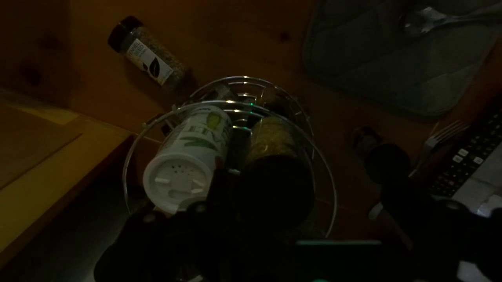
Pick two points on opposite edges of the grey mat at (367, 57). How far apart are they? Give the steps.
True span ≈ 21.2 cm
Endpoints: (302, 57), (485, 57)
Span in pixels = 485 − 302 = 183 px
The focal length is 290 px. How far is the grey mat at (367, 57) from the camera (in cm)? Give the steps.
Distance from the camera = focal length × true span ÷ span in pixels = 290 × 21.2 ÷ 183 = 33.6 cm
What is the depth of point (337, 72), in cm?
35.6
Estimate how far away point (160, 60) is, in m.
0.328
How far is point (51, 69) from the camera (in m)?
0.383
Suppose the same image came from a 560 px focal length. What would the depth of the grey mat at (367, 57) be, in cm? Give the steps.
Distance from the camera = focal length × true span ÷ span in pixels = 560 × 21.2 ÷ 183 = 64.9 cm
